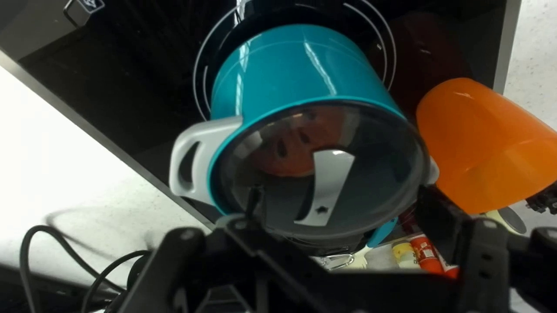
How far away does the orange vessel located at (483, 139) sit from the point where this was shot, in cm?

18.9 cm

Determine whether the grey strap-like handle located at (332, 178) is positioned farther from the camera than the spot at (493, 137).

no

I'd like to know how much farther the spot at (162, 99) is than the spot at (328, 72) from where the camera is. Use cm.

7.5 cm

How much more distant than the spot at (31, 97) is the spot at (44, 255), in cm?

15.1 cm

